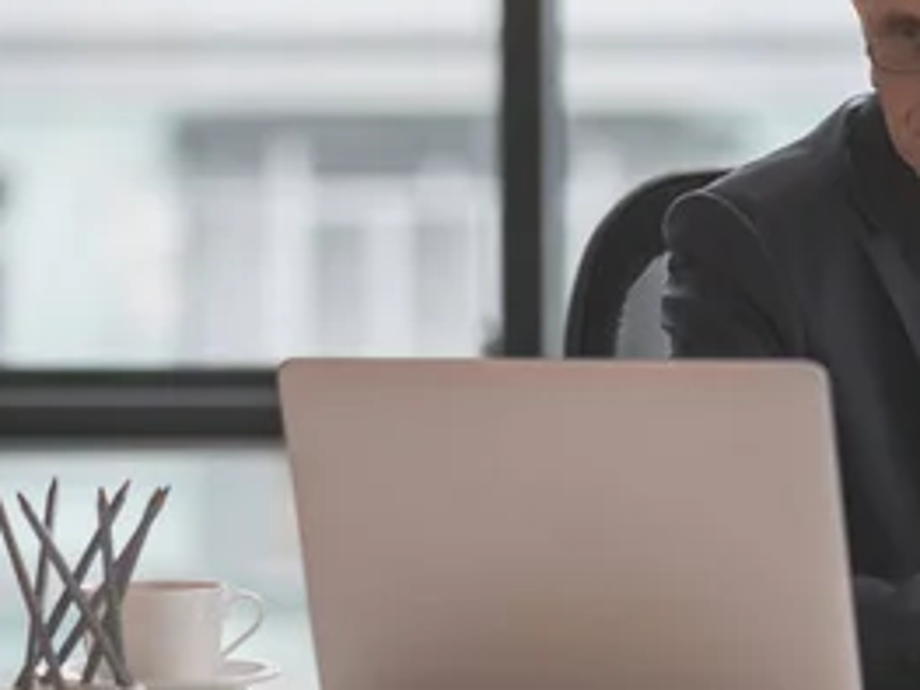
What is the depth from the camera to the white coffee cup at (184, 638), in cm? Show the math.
Opposite edges: (122, 620), (263, 620)
True size parallel to the image plane ≈ 9.3 cm
Size in pixels = 263 - 122 = 141 px
Focal length ≈ 3070 px
Distance = focal length * true size / size in pixels = 3070 * 9.3 / 141 = 202.5 cm
